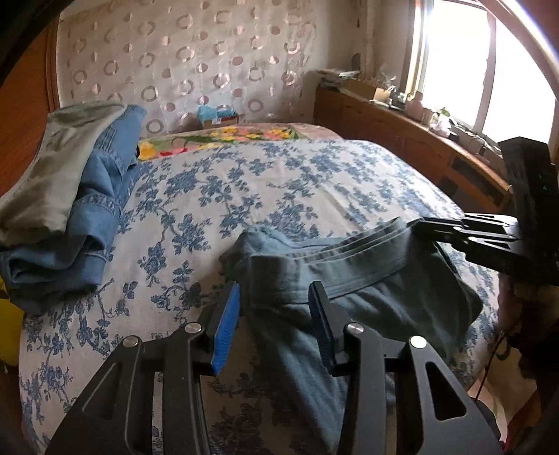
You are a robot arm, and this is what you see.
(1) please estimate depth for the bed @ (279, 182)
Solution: 28.8 centimetres
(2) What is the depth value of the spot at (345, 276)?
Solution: 16.0 centimetres
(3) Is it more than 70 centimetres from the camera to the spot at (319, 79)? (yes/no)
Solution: yes
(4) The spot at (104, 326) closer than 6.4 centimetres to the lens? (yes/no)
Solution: no
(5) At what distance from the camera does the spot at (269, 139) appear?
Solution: 110.3 centimetres
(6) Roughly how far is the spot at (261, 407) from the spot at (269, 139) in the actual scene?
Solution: 118.2 centimetres
